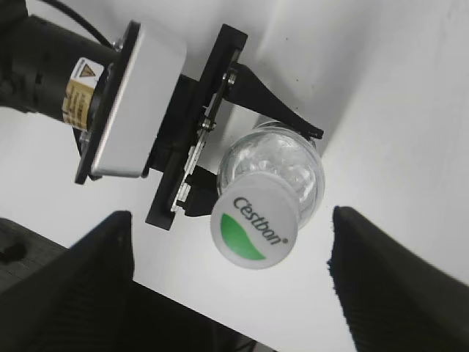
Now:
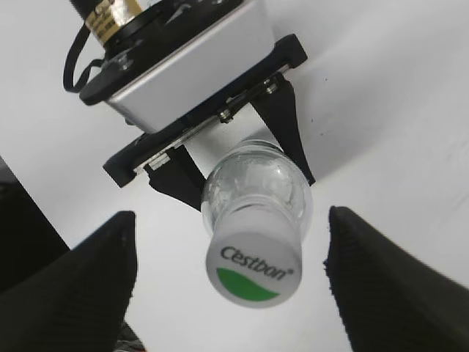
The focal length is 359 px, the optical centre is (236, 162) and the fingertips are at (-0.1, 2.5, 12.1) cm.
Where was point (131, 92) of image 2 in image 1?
[101, 156]
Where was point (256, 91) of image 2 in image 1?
[222, 89]
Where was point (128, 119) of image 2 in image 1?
[116, 176]
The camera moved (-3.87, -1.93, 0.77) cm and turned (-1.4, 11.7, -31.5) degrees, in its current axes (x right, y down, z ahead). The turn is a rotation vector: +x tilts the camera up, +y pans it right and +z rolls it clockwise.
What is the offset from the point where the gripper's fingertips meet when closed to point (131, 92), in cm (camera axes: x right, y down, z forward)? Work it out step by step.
Match in image 1: (101, 156)
Lens distortion: small
Without the rotation = (101, 156) rotated by (1.4, -11.7, 31.5) degrees = (41, 49)
Parallax in x = 41 - 131 = -90 px
Pixels from centre = 41 - 236 = -195 px
Depth = (focal length * move right - pixels from centre * move ahead) / parallax = (359 * (-3.87) - (-195) * 0.77) / (-90) = (-1389.33 - (-150.15)) / (-90) = -1239.18 / (-90) = 13.8 cm
Right of the camera = (x - centre x) * depth / focal length = (131 - 236) * 13.8 / 359 = -4.0 cm
Down from the camera = (y - centre y) * depth / focal length = (92 - 162) * 13.8 / 359 = -2.7 cm
From the fingertips = (right, down, depth) - fingertips = (-4.0, -2.7, 13.8) - (-0.1, 2.5, 12.1) = (-3.9, -5.2, 1.7) cm
If I closed now, would that point be between the fingertips? no
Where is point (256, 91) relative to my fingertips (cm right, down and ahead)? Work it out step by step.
Match in image 1: (222, 89)
Lens distortion: small
Without the rotation = (222, 89) rotated by (1.4, -11.7, 31.5) degrees = (195, 62)
Parallax in x = 195 - 256 = -61 px
Pixels from centre = 195 - 236 = -41 px
Depth = (focal length * move right - pixels from centre * move ahead) / parallax = (359 * (-3.87) - (-41) * 0.77) / (-61) = (-1389.33 - (-31.57)) / (-61) = -1357.76 / (-61) = 22.3 cm
Right of the camera = (x - centre x) * depth / focal length = (256 - 236) * 22.3 / 359 = 1.2 cm
Down from the camera = (y - centre y) * depth / focal length = (91 - 162) * 22.3 / 359 = -4.4 cm
From the fingertips = (right, down, depth) - fingertips = (1.2, -4.4, 22.3) - (-0.1, 2.5, 12.1) = (1.3, -6.9, 10.2) cm
If I closed now, would that point be between the fingertips? no
